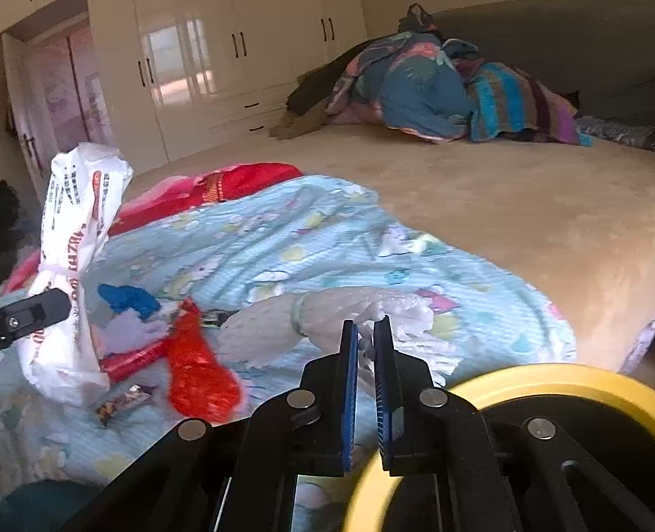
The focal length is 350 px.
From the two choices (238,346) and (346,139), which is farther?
(346,139)

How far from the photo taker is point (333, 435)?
7.2 cm

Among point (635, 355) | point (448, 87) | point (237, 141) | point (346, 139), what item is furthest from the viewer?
point (237, 141)

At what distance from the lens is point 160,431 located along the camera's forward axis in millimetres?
273

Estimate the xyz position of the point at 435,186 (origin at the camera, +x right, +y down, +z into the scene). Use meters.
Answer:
(0.235, -0.173, 0.722)

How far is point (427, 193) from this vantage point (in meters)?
0.702

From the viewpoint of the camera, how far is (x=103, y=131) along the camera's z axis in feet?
9.555

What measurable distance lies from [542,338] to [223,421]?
0.337 metres

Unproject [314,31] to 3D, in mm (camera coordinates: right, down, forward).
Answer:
(-165, -2067, 2574)

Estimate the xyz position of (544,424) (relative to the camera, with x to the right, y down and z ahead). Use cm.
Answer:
(5.0, 3.9, 6.4)

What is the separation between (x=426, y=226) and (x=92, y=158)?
20.07 inches

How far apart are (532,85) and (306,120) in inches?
42.34

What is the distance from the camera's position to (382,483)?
19.9 cm

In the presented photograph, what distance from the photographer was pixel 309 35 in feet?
8.454

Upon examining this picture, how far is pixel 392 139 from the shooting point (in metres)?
1.188

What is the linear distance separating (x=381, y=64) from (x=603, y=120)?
935mm

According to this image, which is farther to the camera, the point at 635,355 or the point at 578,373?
the point at 635,355

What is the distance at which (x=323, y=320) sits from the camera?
0.536 feet

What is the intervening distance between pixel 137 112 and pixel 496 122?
264.7 cm

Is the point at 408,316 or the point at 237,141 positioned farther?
the point at 237,141

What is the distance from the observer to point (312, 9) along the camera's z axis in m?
2.468

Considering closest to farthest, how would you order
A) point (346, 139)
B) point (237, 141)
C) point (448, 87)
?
point (448, 87) → point (346, 139) → point (237, 141)

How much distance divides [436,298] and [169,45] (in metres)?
2.937
